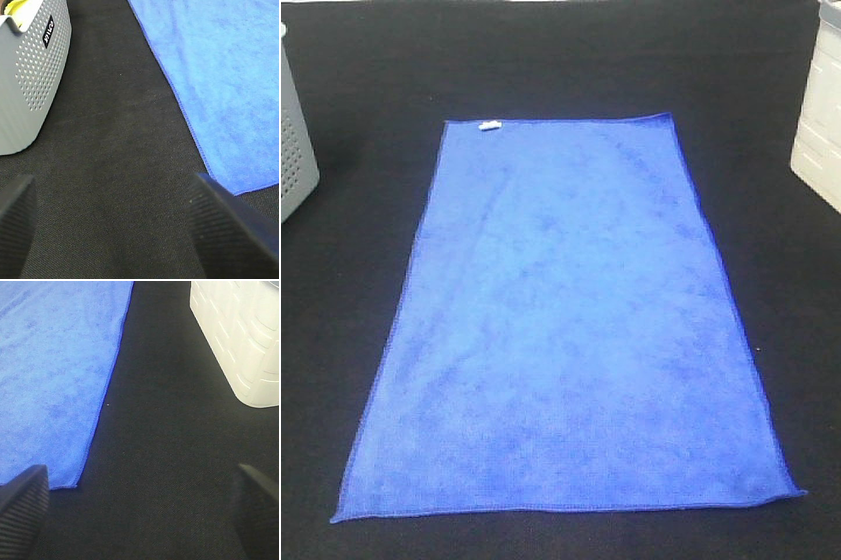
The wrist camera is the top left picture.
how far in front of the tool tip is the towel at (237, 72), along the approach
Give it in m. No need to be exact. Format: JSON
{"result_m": 0.39}

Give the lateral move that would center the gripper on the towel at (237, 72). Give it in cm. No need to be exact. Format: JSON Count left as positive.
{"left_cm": -21}

